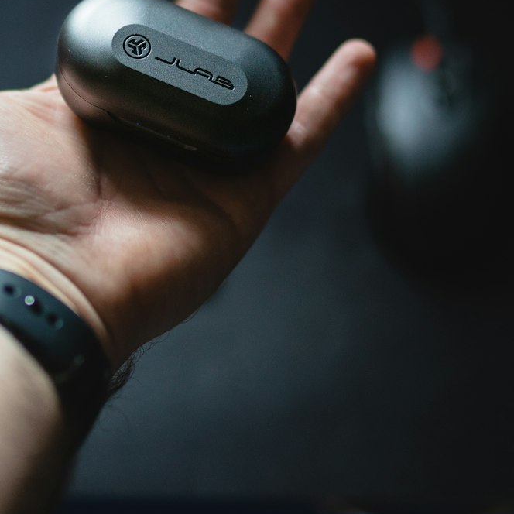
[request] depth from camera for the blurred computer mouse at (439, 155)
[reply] 47.7 cm.
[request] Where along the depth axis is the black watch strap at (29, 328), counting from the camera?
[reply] 36.9 cm.
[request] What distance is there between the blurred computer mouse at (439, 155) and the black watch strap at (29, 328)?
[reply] 19.8 cm.
